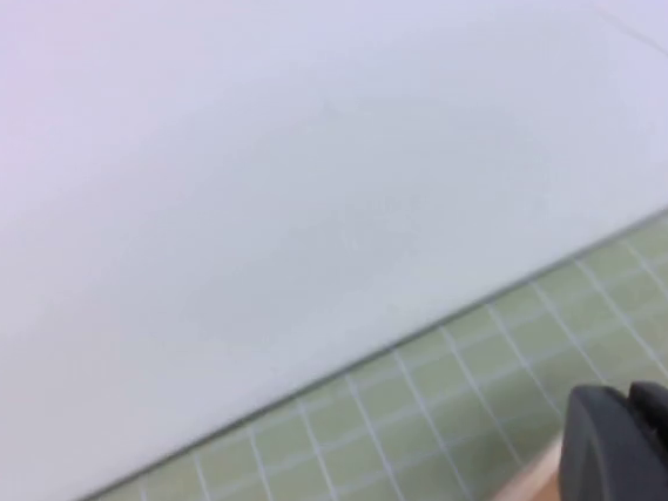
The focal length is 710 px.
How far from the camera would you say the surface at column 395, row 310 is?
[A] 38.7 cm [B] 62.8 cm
B
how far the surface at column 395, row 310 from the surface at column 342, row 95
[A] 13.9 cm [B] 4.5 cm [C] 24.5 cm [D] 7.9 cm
C
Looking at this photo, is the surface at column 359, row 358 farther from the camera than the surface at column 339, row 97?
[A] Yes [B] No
A
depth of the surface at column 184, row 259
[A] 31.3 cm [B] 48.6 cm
B
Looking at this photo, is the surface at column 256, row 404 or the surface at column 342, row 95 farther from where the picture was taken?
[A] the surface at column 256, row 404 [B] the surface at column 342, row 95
A
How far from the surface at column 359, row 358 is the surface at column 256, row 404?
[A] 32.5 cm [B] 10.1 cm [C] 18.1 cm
B
